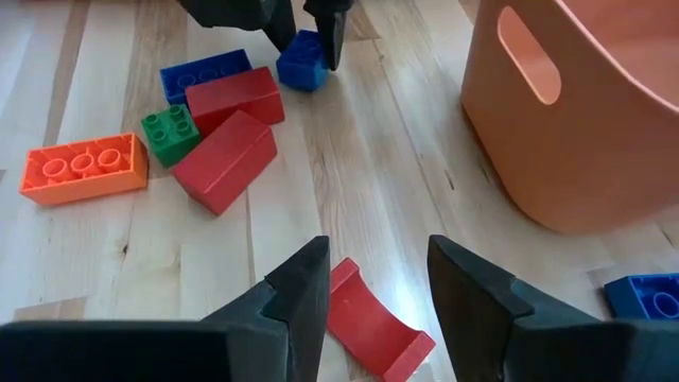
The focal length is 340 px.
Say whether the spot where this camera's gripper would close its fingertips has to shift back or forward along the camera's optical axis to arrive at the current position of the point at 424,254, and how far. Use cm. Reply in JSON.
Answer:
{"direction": "forward", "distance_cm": 10.3}

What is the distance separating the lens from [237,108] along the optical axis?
9.15 inches

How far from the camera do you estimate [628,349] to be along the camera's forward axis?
0.04m

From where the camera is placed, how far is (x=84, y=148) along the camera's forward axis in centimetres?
22.0

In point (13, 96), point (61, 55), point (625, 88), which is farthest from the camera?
point (61, 55)

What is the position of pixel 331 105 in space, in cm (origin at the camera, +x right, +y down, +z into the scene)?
(-0.9, -7.0, 26.9)

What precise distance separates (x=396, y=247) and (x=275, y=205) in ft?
0.27

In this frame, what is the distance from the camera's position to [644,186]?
5.72 inches

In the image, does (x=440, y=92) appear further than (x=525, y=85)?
Yes

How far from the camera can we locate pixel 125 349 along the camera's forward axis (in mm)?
35

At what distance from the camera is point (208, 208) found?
0.22 m

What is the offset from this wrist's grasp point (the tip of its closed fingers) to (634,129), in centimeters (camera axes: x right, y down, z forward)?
(10.1, -4.3, 2.0)

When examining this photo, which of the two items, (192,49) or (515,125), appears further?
(192,49)

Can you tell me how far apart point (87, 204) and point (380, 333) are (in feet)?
0.67

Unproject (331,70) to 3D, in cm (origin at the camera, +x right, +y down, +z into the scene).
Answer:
(-0.9, -10.4, 28.8)

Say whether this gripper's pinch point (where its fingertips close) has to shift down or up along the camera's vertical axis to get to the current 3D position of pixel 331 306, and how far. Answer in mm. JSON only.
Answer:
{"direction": "down", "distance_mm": 39}

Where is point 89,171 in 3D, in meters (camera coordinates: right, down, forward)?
(-0.158, -0.014, 0.211)

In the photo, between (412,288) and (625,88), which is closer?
(625,88)

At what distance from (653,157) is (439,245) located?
10.5 centimetres

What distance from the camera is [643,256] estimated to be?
21.5 centimetres

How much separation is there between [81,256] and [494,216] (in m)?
0.26

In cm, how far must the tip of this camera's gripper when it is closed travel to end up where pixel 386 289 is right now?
10.0

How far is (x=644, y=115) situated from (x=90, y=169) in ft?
0.92

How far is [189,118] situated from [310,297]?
203mm

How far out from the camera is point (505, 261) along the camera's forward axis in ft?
0.69

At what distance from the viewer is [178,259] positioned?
20.6 cm

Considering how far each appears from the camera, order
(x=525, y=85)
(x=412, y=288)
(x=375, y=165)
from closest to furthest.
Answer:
(x=525, y=85), (x=412, y=288), (x=375, y=165)
